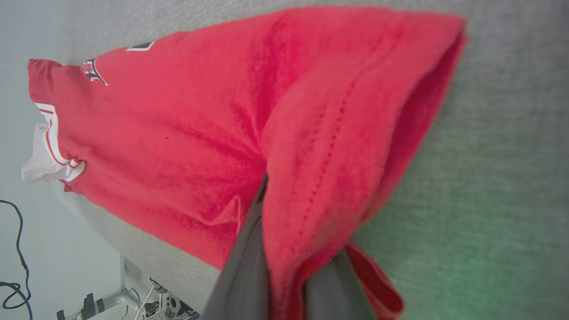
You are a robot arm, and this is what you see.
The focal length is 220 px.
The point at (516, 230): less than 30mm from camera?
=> no
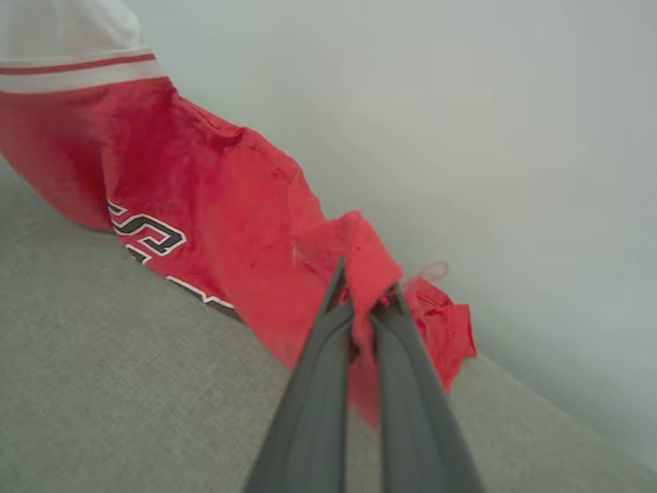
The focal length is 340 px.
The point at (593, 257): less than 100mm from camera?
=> no
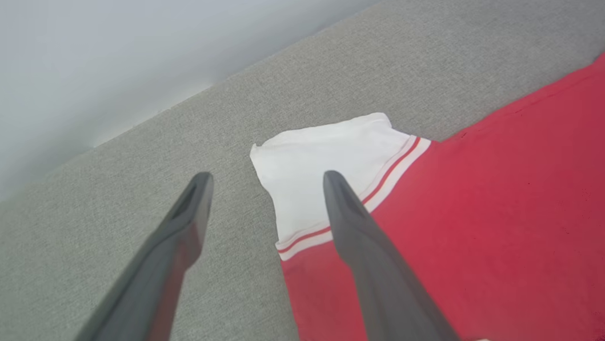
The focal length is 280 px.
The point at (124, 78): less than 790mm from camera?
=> yes
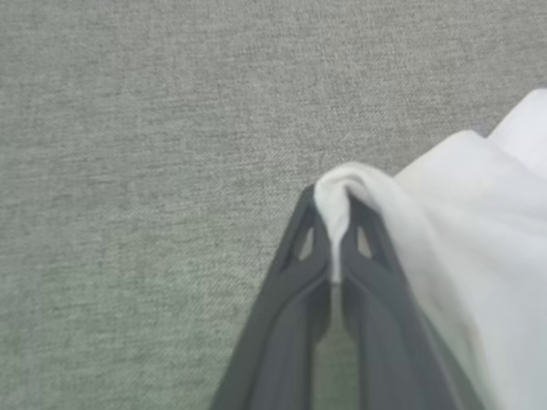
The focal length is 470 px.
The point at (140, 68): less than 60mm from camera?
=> no
